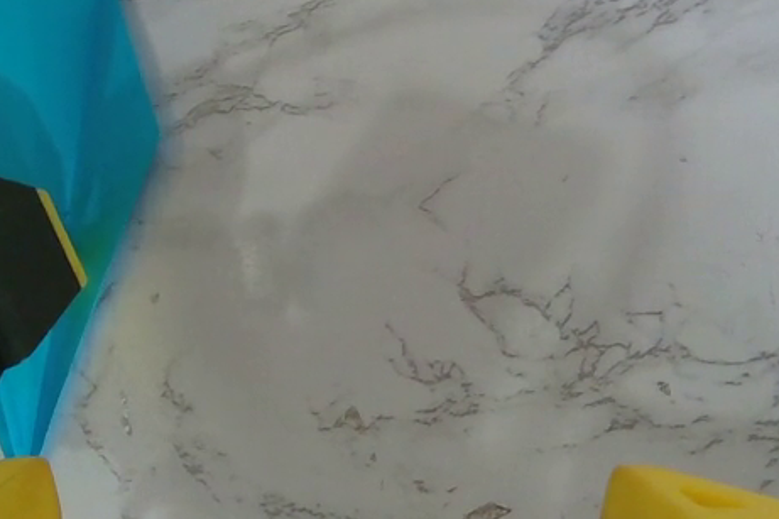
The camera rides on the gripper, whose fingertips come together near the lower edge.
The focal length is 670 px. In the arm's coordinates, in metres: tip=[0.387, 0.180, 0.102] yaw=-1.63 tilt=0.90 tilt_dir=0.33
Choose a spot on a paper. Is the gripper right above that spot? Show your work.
Paper: pixel (41, 103)
Going straight down, the gripper lands at: (481, 502)
Error right in the image: about -0.152 m
Error up in the image: about 0.140 m
Image right, in the arm's axes = (cos(yaw), sin(yaw)) = (cos(-1.63), sin(-1.63)) = (-0.059, -0.998)
Image up, in the arm's axes = (-sin(yaw), cos(yaw)) = (0.998, -0.059)
Move = error right * image right + error up * image up = -0.152 * (-0.059, -0.998) + 0.140 * (0.998, -0.059) = (0.149, 0.143) m
Target = tip + move = (0.387, 0.180) + (0.149, 0.143) = (0.536, 0.323) m
Length of the move = sqrt(0.149^2 + 0.143^2) = 0.207 m
Lined up (within 0.02 m)? 0.207 >= 0.02, so no
